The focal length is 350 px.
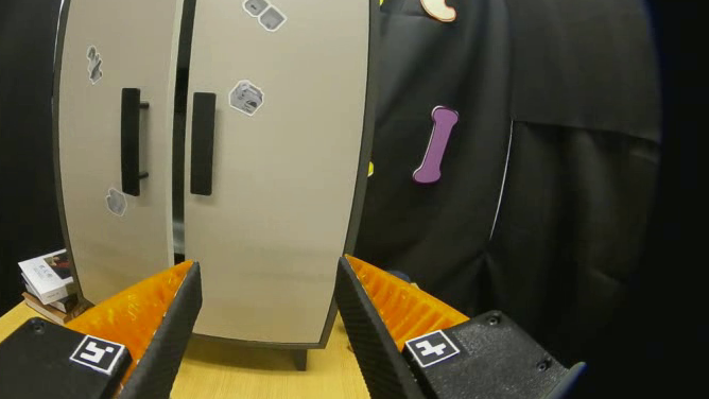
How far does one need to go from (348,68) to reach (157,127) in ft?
0.856

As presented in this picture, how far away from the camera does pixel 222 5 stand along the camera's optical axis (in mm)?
344

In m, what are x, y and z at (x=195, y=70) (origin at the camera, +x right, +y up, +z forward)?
(-0.180, 0.174, 0.354)

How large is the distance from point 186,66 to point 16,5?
89.6 cm

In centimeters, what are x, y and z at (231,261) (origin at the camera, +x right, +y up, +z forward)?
(-16.2, -9.9, 45.0)

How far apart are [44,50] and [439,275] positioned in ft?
5.791

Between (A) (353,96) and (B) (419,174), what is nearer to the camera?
(A) (353,96)

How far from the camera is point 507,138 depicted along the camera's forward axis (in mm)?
1330

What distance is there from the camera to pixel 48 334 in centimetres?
6.1

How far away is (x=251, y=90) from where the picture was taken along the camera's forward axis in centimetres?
38.9

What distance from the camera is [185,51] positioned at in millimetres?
352

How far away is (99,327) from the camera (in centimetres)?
8.0

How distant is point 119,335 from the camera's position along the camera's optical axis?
0.080 meters

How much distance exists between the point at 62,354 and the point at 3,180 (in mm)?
1128

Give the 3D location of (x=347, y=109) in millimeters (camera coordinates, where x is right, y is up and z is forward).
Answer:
(-5, 132, 444)

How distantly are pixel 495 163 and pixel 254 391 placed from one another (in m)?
1.217

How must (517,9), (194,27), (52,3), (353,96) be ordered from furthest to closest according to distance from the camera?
(517,9), (52,3), (353,96), (194,27)

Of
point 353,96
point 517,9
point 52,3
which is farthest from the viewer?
point 517,9

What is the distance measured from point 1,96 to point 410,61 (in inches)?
52.27

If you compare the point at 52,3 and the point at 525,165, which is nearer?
the point at 52,3

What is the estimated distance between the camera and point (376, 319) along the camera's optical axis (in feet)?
0.358

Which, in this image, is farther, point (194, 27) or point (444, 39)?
point (444, 39)

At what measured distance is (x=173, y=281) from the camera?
12.7cm
